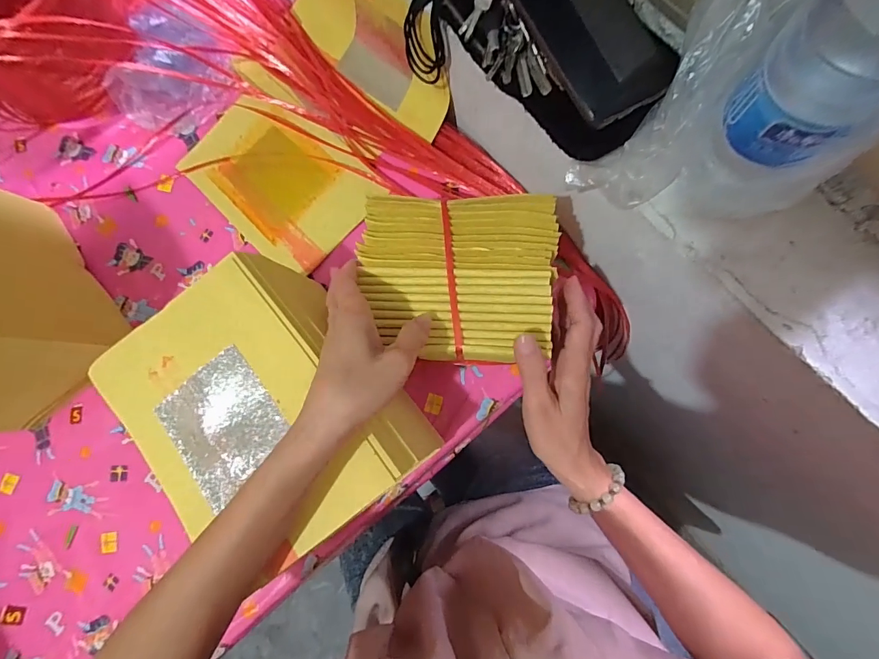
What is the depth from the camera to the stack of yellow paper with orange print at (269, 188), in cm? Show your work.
Edges: (221, 117), (343, 239)
Physical size across the view ≈ 21.1 cm
Size in pixels = √((343 − 221)² + (239 − 117)²) = 173 px
Focal length ≈ 410 px
Distance = focal length × physical size / size in pixels = 410 × 21.1 / 173 = 50.0 cm
